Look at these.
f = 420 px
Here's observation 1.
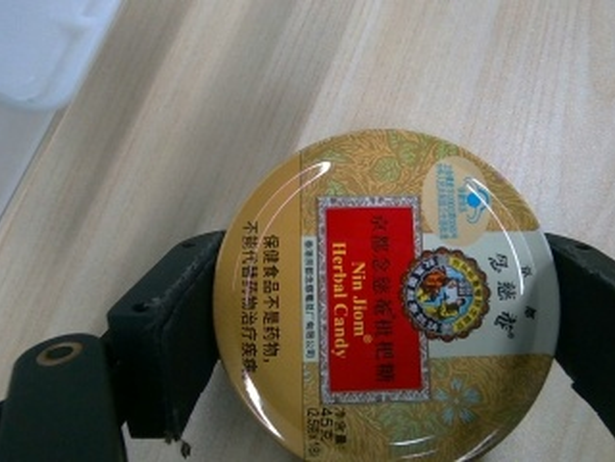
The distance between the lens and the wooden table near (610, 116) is 11 cm.
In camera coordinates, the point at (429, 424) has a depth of 7 cm.
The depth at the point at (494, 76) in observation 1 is 12 cm.
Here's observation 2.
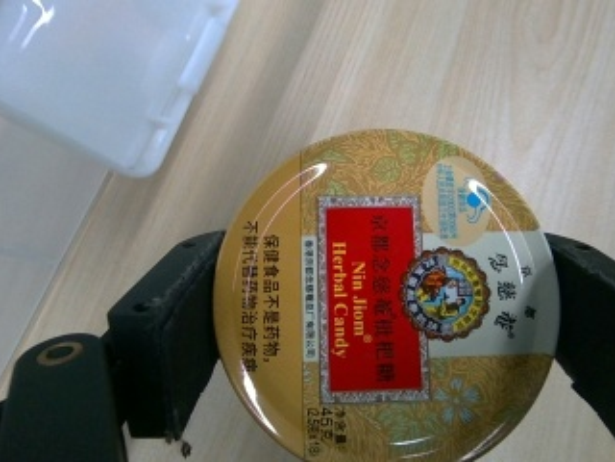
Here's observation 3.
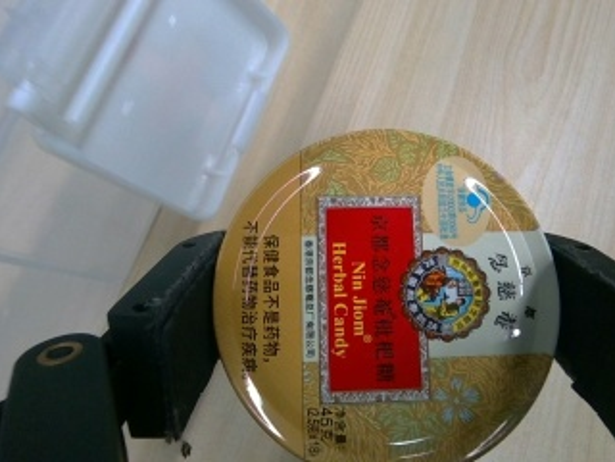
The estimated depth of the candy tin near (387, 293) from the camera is 8 cm.
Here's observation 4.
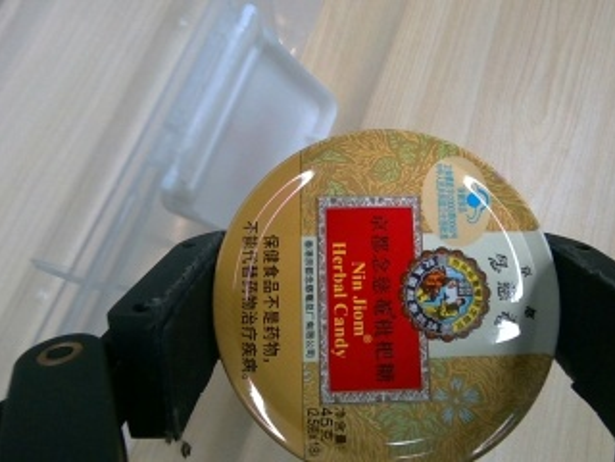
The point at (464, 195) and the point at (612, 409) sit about 5 cm from each other.
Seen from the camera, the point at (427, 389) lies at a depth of 8 cm.
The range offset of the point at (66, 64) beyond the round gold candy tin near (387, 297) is 16 cm.
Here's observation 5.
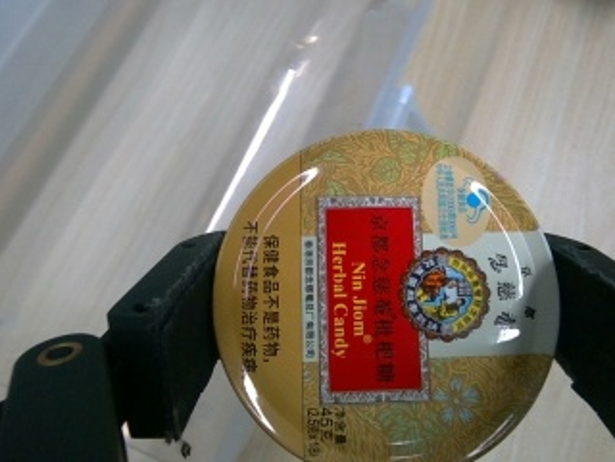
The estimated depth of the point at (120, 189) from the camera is 25 cm.
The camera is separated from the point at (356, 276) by 8 cm.
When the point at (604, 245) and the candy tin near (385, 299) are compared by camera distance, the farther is the point at (604, 245).
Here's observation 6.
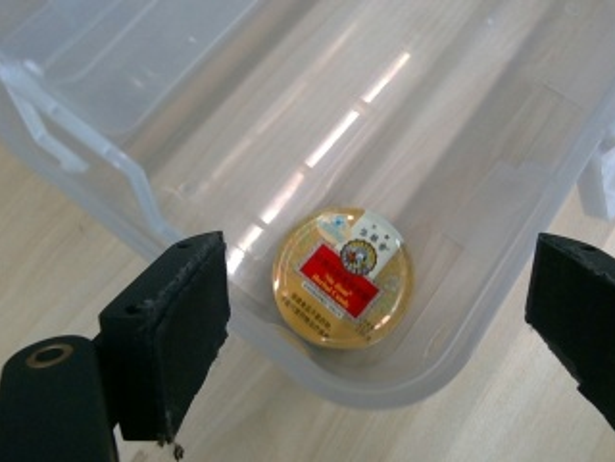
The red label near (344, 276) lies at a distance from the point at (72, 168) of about 18 cm.
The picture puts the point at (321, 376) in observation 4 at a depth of 8 cm.
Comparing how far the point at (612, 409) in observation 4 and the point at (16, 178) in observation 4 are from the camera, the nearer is the point at (612, 409) in observation 4.
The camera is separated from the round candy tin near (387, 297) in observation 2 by 8 cm.
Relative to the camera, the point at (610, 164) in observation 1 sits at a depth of 11 cm.
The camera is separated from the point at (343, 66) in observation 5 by 27 cm.
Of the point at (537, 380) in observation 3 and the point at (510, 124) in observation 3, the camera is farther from the point at (510, 124) in observation 3.
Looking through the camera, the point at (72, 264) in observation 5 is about 25 cm away.
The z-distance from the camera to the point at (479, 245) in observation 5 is 8 cm.
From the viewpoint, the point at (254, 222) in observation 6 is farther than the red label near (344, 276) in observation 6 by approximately 4 cm.
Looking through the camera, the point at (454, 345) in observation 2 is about 8 cm away.
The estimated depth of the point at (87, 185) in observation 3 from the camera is 18 cm.
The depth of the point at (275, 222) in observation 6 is 24 cm.
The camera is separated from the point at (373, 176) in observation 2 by 8 cm.
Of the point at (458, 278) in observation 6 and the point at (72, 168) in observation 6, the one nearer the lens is the point at (458, 278) in observation 6.
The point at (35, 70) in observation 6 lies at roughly 28 cm from the camera.
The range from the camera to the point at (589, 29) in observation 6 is 26 cm.
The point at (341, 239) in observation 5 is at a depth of 8 cm.
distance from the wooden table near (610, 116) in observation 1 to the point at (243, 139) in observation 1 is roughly 11 cm
